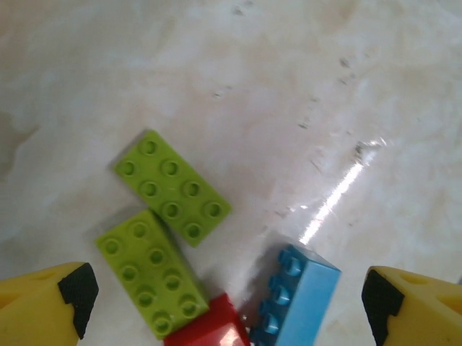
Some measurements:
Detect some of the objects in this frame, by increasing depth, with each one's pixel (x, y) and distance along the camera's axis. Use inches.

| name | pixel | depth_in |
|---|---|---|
| red toy brick | [221, 326] | 5.5 |
| blue toy brick | [304, 285] | 5.6 |
| green toy brick | [150, 268] | 5.8 |
| green toy brick | [185, 201] | 6.2 |

